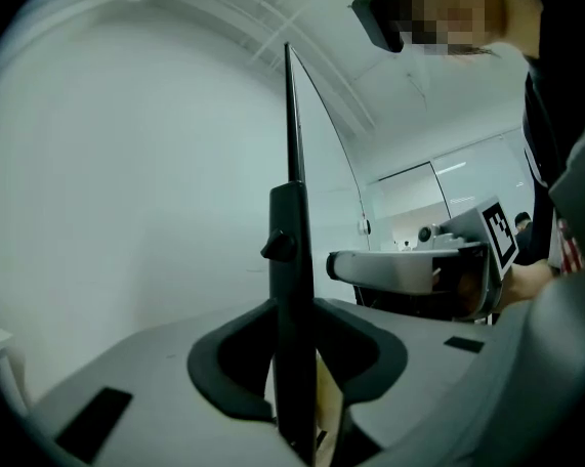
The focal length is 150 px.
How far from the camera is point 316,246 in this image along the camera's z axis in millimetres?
586

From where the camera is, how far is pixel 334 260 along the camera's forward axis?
0.376ft

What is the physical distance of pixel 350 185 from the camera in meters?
1.061

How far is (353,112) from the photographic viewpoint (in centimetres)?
185.0

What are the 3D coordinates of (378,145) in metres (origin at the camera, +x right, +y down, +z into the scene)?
(1.407, -1.411, 2.087)

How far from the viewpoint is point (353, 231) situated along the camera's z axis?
0.884 m

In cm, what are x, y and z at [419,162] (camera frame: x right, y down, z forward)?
(184.3, -100.1, 171.5)

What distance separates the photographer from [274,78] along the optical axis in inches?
48.28

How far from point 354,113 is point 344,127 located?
0.386 metres

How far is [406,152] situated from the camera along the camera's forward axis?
71.78 inches

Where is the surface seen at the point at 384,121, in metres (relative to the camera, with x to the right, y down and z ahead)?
(1.517, -1.816, 1.926)

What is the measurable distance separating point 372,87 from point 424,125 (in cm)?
97.0

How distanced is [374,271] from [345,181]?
3.360 ft

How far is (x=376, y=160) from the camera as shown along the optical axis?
214.7cm

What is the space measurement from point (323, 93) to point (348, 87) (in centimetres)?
35.0

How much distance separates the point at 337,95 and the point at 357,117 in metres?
0.585

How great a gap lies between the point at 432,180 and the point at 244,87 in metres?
2.521

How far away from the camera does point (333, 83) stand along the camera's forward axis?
4.742ft
